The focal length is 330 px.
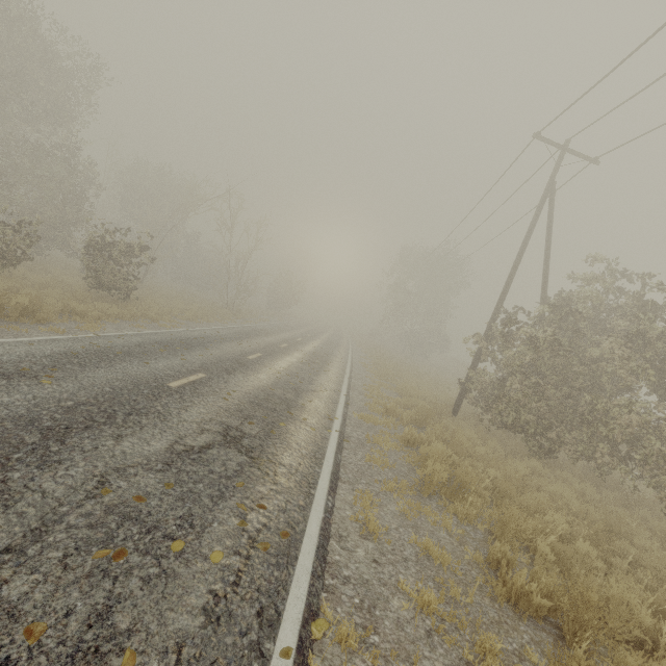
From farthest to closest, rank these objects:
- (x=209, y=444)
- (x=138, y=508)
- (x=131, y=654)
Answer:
(x=209, y=444) > (x=138, y=508) > (x=131, y=654)

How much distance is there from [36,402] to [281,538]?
13.4 ft

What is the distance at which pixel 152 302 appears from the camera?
16875 millimetres

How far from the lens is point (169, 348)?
33.3ft

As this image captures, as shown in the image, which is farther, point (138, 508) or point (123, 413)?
point (123, 413)

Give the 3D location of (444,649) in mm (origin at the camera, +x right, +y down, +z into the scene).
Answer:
(1099, 3113, 3271)

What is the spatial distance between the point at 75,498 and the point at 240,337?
13.0m

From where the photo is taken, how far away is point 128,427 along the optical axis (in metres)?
4.94

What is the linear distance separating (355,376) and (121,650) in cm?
1473

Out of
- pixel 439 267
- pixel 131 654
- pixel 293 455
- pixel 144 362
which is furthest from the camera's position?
pixel 439 267

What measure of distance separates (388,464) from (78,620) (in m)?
5.74

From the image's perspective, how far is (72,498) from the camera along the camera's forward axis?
3316mm

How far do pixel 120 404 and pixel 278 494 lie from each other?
313 centimetres

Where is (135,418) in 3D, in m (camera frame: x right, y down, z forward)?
(-3.10, 1.35, 5.24)

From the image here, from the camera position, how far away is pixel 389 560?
429 cm

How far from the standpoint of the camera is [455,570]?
4445mm

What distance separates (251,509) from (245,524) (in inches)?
12.3

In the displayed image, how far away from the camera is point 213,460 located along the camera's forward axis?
484cm

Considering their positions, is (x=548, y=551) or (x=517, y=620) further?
(x=548, y=551)

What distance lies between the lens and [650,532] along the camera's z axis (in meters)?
7.60

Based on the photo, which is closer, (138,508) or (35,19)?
(138,508)

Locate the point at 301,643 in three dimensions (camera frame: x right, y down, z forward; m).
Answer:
(-0.26, 2.58, 2.76)

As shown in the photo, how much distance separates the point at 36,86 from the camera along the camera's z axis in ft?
59.2
